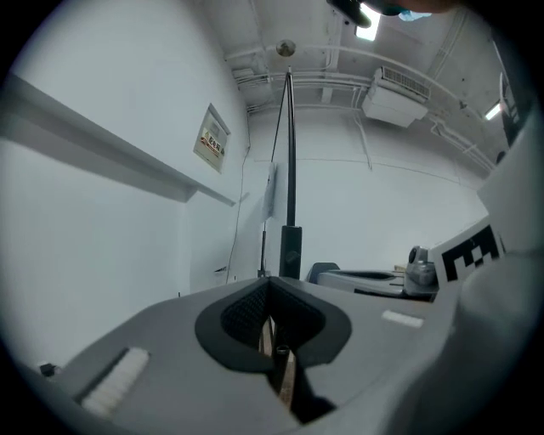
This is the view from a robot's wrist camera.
Please report the distance between the lens and the surface at column 363, row 161. [m]
Answer: 1.53m
In terms of depth, which comes first from the camera: the surface at column 210, row 239 or the surface at column 264, row 149?
Answer: The surface at column 210, row 239
The surface at column 314, row 273 and the surface at column 313, row 107: which one is nearer to the camera?
Answer: The surface at column 314, row 273
What's the range from the camera to the surface at column 207, row 196, in m?
Answer: 1.13m
Tell me the distance from the camera to the surface at column 179, row 137. [m]
Answer: 0.66m
What distance separates the surface at column 313, row 107 from the surface at column 314, row 273, in m?
Answer: 2.48m
